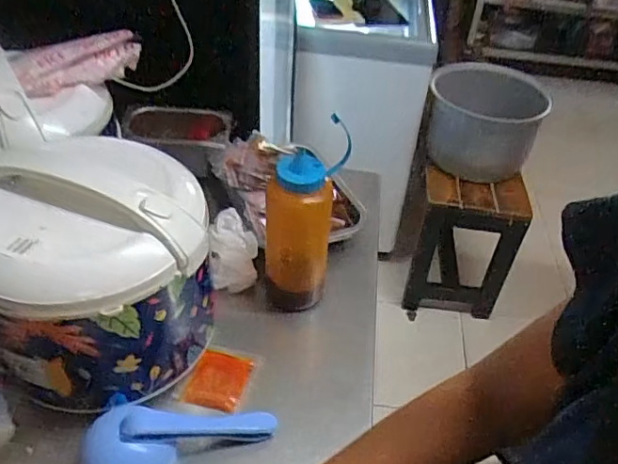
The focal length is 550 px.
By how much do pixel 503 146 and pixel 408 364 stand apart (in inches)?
30.25

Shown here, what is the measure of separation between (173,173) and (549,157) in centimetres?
147.0

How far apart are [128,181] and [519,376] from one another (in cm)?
40.4

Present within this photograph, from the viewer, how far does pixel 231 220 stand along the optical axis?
0.821 m

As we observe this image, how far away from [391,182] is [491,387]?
1432 mm

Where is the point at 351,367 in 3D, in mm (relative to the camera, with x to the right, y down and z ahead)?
(55, 174, 698)

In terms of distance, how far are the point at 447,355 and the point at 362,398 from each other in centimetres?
113.3

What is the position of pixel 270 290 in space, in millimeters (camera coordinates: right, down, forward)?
(-52, 81, 763)

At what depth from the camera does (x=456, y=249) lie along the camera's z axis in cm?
157.9

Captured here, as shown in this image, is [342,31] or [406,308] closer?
[342,31]

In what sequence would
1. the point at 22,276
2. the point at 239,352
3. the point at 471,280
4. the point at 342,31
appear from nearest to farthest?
the point at 22,276, the point at 239,352, the point at 342,31, the point at 471,280

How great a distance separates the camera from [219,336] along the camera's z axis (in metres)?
0.702

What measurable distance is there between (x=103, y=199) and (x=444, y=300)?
4.300 feet

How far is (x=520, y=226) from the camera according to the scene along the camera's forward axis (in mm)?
1538

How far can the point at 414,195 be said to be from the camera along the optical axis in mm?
1822

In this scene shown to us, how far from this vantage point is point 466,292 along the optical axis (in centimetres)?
165.5

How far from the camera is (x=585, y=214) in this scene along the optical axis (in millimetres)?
317

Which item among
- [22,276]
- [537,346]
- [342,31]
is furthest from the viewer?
[342,31]

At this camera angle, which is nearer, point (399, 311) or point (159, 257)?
point (159, 257)

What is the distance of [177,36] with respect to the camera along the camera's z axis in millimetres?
888

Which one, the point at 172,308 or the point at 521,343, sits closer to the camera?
the point at 521,343

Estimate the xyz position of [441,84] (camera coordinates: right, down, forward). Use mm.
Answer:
(381, -422, 1558)

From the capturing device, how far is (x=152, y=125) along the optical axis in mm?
967
